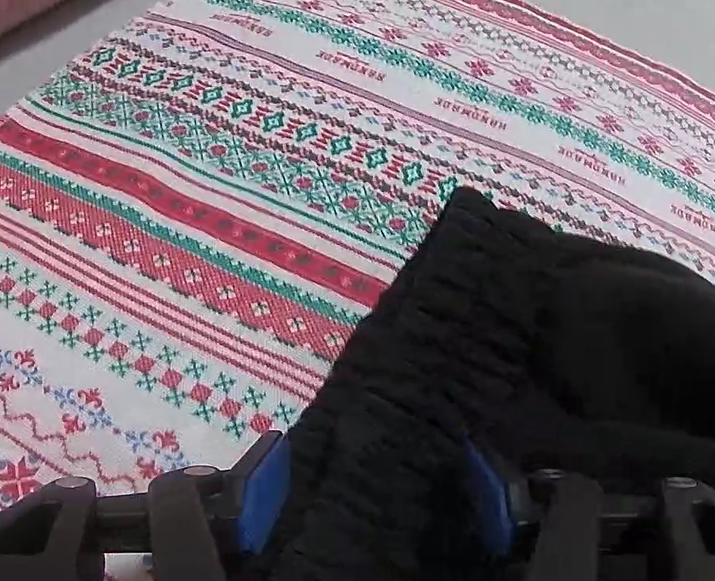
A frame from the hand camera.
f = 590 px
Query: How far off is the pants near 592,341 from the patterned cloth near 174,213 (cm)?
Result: 16.0 centimeters
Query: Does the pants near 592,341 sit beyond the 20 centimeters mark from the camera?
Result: no
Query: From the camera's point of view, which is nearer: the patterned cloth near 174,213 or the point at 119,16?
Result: the patterned cloth near 174,213
